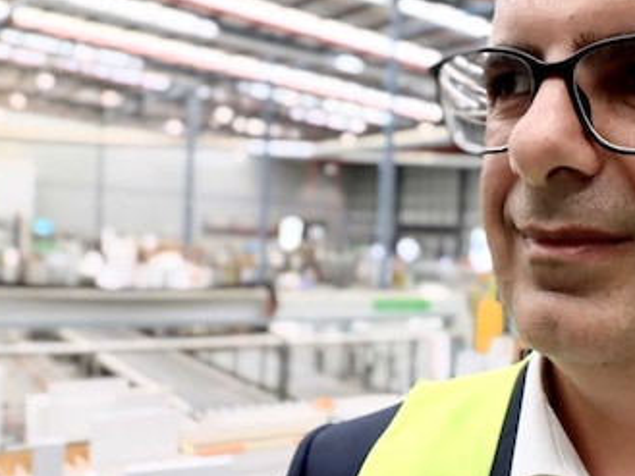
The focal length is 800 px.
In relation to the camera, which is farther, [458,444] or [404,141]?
[404,141]

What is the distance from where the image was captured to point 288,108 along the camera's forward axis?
18.3 meters

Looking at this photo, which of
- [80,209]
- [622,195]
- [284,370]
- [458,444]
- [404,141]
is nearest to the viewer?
[622,195]

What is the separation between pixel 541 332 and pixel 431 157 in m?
17.5

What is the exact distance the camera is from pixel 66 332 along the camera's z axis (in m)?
8.36

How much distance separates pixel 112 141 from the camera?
600 inches

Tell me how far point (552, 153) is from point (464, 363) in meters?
3.96

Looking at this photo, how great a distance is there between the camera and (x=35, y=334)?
31.6 feet

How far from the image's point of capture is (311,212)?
2485cm

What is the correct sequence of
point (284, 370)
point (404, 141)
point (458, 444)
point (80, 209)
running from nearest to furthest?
point (458, 444) → point (284, 370) → point (404, 141) → point (80, 209)

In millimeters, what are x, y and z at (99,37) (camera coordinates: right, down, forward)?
(-2965, -2826, 12892)

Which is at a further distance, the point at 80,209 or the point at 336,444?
the point at 80,209

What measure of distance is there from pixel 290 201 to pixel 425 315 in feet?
61.5

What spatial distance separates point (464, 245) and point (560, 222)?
21.4 metres

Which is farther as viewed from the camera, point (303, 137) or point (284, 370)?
point (303, 137)

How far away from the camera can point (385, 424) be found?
3.27 feet

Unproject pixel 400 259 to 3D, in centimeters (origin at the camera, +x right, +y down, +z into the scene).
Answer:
(125, 32, 1182)

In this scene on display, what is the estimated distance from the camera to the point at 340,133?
21.6 metres

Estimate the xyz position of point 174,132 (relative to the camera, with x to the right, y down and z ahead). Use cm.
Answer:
(-324, -250, 2111)

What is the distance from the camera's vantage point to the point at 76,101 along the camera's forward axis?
68.1 feet

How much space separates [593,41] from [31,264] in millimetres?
7529

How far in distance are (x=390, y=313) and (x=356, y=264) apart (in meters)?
6.78

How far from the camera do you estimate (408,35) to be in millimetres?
11314
